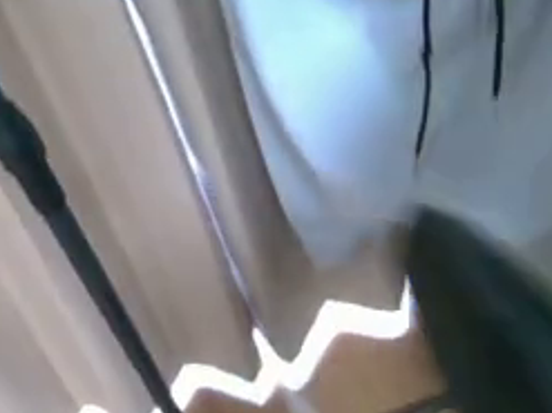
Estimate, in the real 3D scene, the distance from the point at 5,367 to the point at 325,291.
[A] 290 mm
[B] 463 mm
B
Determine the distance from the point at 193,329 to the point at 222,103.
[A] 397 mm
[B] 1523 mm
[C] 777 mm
A
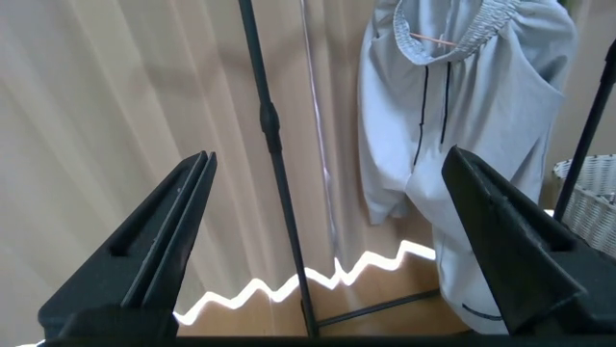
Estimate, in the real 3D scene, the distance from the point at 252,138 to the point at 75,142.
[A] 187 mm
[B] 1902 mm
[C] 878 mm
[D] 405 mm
D
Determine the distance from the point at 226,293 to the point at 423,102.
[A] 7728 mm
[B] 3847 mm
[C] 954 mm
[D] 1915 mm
C
